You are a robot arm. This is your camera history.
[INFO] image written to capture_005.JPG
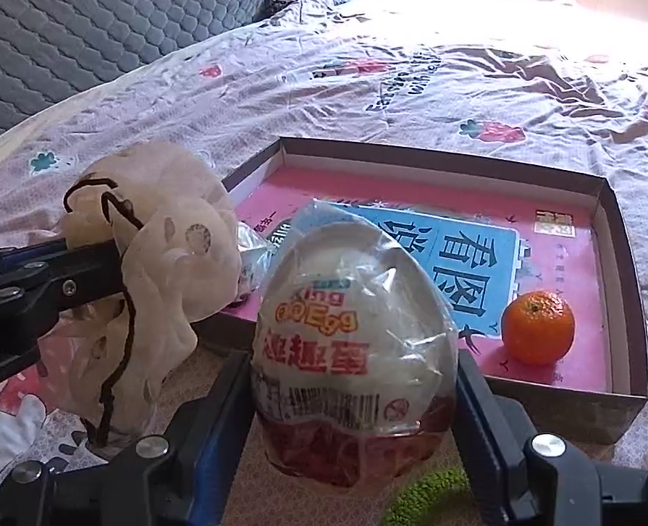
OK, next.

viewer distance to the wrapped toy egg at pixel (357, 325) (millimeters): 89
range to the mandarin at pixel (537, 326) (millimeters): 196
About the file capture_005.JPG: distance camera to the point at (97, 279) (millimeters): 118
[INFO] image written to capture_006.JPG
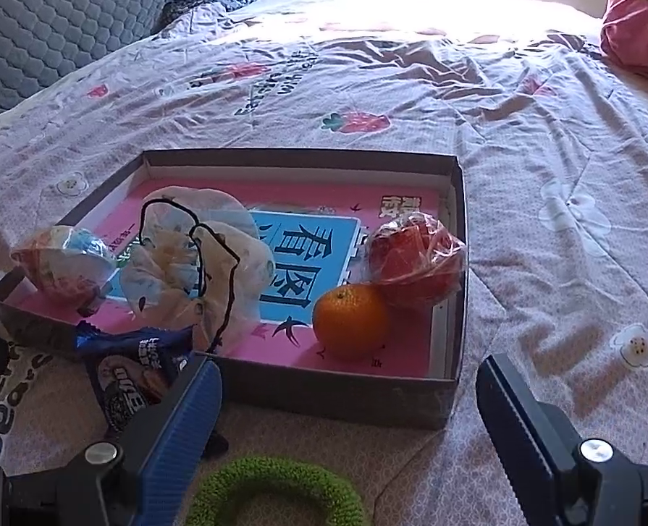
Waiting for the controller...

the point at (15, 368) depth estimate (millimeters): 238
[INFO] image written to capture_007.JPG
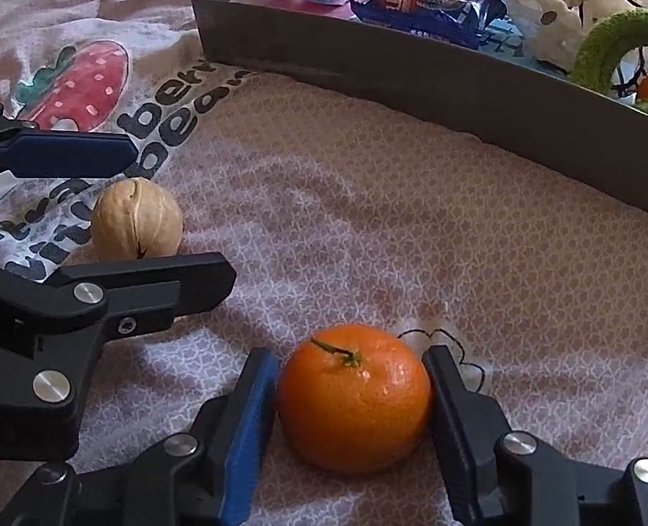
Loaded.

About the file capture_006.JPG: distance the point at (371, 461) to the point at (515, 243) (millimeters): 190
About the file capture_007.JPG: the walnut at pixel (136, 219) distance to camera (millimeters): 132
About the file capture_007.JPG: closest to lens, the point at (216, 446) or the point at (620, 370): point at (216, 446)
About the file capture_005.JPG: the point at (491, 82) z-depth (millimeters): 575
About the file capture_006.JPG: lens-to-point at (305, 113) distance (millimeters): 506
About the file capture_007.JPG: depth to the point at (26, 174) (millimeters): 138
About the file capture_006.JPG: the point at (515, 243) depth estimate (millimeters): 296
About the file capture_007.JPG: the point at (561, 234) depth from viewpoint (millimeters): 132
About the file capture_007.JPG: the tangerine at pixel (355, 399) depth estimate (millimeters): 93
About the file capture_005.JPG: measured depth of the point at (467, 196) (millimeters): 355
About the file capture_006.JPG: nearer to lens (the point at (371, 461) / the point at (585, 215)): point at (371, 461)
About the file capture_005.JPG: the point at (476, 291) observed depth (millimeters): 264
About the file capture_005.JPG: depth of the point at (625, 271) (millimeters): 230
